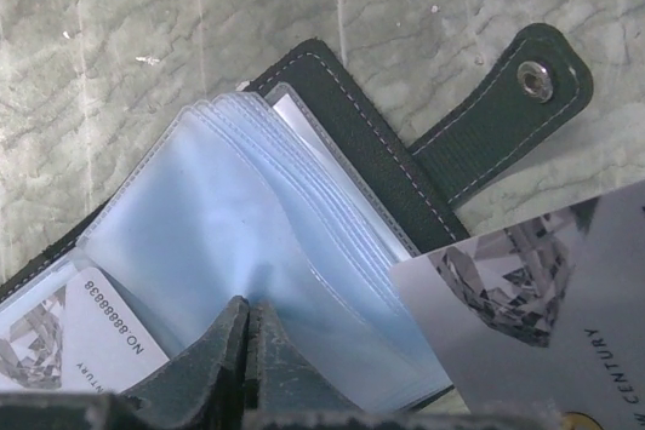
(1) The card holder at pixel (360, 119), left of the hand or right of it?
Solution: The card holder at pixel (360, 119)? right.
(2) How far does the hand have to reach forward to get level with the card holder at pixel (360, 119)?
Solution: The card holder at pixel (360, 119): 3.9 centimeters.
